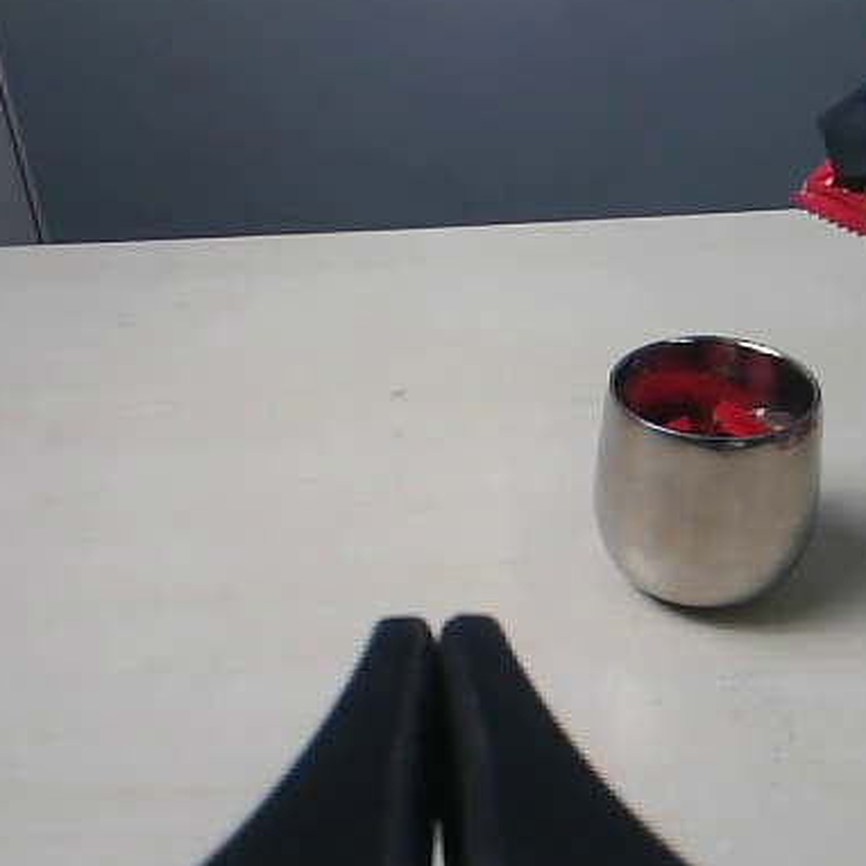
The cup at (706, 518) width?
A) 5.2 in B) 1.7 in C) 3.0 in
C
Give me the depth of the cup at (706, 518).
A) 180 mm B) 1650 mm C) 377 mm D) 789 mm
C
